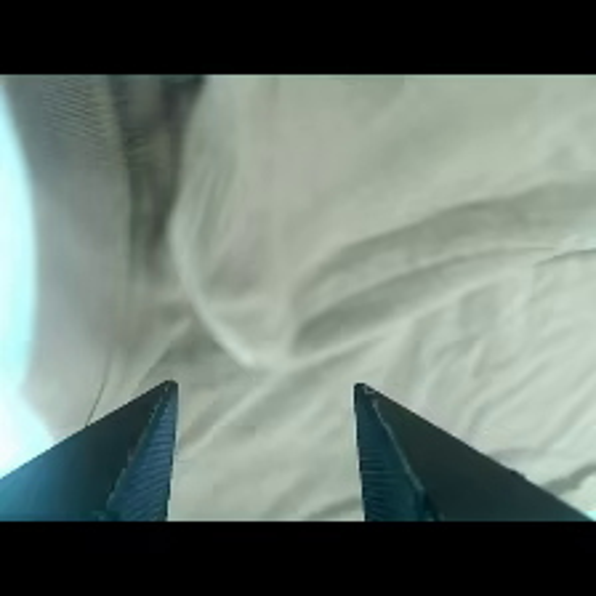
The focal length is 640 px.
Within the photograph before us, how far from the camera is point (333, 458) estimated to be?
301mm

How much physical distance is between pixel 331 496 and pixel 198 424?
9.7 centimetres

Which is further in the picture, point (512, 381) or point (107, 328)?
point (512, 381)

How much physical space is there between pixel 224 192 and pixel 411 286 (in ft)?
0.329

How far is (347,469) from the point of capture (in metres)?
0.310

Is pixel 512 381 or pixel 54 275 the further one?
pixel 512 381

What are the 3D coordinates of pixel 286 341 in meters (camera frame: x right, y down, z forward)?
(0.003, 0.013, 0.252)

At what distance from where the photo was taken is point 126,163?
0.187 meters

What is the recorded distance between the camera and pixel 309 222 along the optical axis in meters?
0.228

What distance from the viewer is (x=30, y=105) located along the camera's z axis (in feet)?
0.544

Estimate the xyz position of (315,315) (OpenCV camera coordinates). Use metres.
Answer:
(0.015, 0.003, 0.252)

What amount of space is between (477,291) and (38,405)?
192mm

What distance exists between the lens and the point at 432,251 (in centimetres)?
26.5

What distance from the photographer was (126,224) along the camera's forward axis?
196mm

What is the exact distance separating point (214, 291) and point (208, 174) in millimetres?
43

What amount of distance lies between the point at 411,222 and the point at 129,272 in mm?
112

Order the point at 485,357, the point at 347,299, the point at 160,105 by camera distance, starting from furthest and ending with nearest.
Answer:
the point at 485,357, the point at 347,299, the point at 160,105

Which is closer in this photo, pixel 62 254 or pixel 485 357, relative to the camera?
pixel 62 254

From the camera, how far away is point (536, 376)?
35.0 centimetres

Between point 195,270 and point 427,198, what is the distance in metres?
0.097

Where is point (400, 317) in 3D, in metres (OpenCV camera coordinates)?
(0.053, 0.004, 0.276)

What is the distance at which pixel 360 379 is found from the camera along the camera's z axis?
0.283m

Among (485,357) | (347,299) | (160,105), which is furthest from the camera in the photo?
(485,357)
